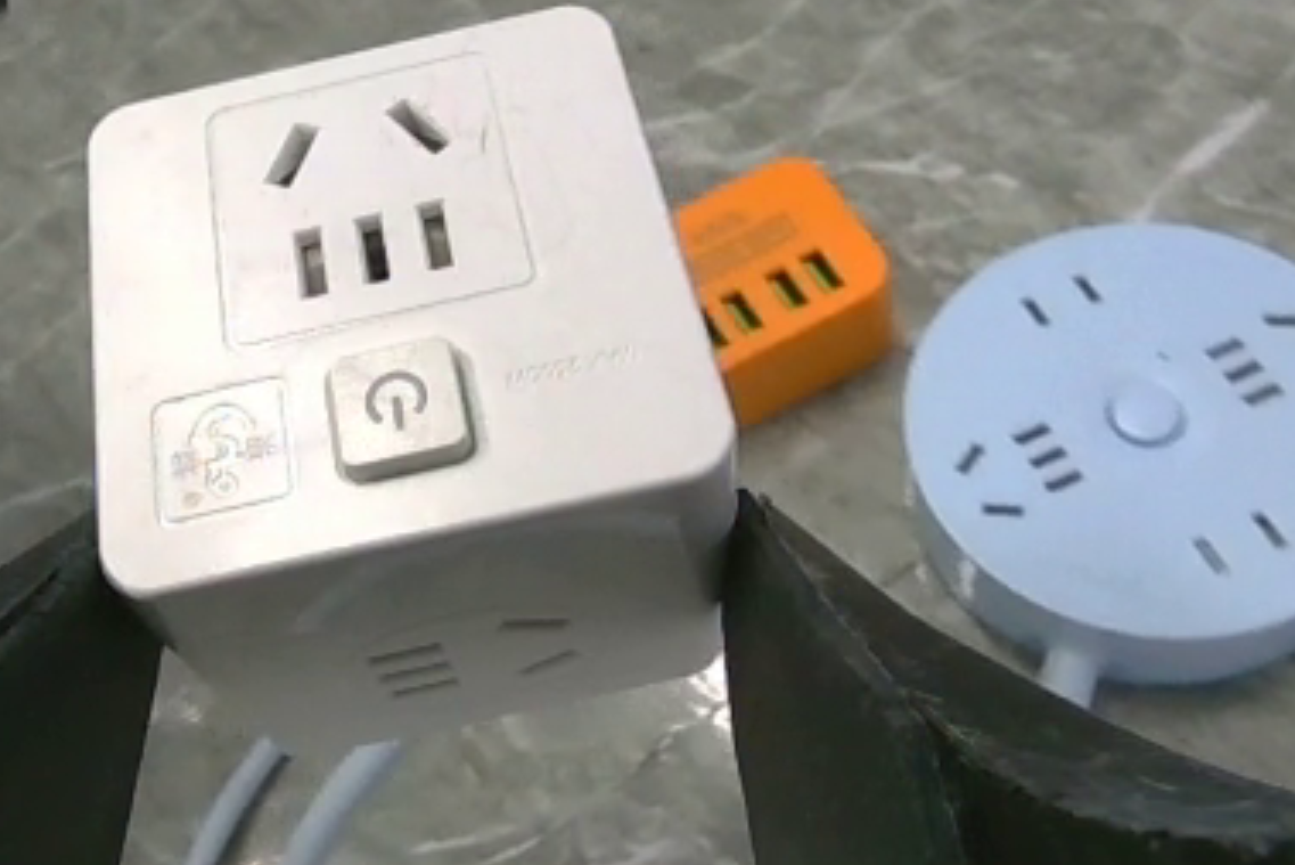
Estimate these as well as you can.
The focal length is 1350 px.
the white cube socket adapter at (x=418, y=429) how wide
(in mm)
About 57 mm.
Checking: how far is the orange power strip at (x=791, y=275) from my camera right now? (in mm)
327 mm or so.
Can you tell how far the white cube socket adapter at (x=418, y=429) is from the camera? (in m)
About 0.121 m from the camera.
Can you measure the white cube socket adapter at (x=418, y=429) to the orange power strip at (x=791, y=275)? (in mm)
Straight line: 223 mm.
